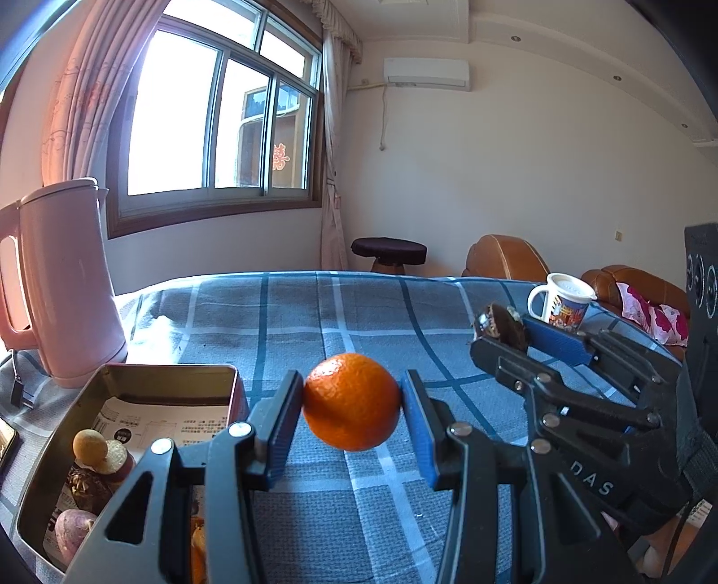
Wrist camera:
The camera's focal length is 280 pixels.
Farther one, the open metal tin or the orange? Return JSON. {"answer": "open metal tin"}
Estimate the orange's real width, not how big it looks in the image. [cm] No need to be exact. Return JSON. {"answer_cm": 4}
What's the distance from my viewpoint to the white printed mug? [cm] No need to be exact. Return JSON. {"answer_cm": 35}
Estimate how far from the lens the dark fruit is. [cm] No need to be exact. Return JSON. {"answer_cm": 14}
